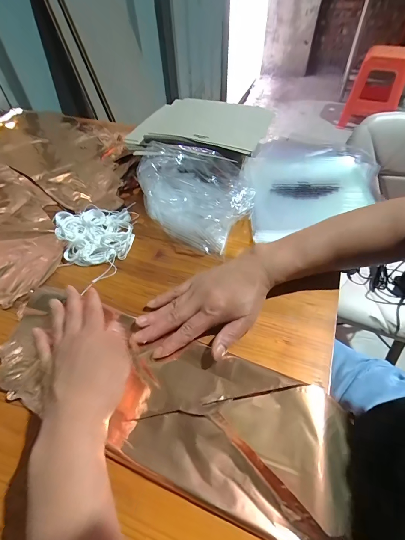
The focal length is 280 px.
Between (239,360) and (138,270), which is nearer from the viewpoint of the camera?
(239,360)

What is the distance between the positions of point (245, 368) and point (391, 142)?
0.84 meters

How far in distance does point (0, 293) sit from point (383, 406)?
55.3 centimetres

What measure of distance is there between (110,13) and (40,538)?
1264 millimetres

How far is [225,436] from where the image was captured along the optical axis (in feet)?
0.86

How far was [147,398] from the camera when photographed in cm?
28.9

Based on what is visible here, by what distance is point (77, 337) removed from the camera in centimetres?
28.5

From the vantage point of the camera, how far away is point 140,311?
0.36 metres

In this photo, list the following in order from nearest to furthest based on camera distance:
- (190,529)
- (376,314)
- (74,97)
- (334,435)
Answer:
(190,529) → (334,435) → (376,314) → (74,97)

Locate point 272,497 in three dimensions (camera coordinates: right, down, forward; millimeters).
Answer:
(58, 189, 233)

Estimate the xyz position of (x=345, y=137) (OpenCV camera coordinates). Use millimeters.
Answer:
(1007, -934, 1981)

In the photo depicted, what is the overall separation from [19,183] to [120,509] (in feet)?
1.80

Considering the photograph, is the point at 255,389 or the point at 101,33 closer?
the point at 255,389

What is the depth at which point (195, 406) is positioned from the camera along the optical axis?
280mm

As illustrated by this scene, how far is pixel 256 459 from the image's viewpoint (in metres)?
0.25

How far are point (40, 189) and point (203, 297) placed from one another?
1.328 feet

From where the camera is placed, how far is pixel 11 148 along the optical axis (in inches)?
25.27

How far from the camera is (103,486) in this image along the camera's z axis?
194 mm

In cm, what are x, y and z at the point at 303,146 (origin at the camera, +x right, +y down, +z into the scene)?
(21.5, -26.3, 59.8)

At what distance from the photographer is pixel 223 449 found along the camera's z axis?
25.6 centimetres

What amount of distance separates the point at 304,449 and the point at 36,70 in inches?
42.22

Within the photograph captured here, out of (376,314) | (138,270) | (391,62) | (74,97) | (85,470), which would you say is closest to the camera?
(85,470)
